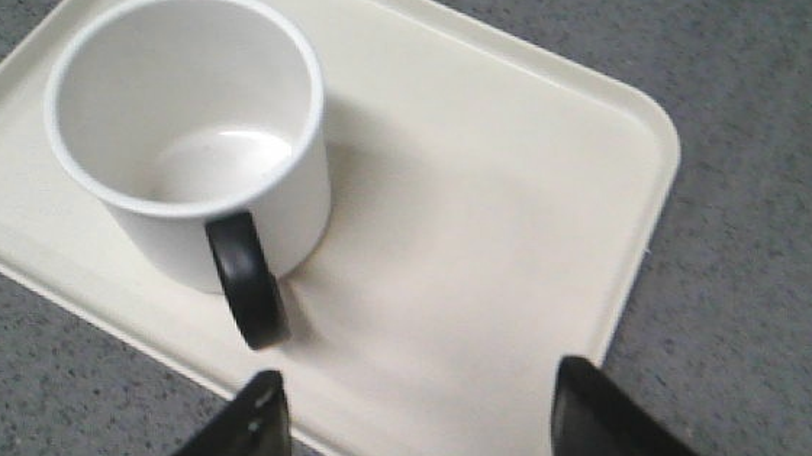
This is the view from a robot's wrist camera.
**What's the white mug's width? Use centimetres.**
11.8

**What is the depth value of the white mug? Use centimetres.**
30.9

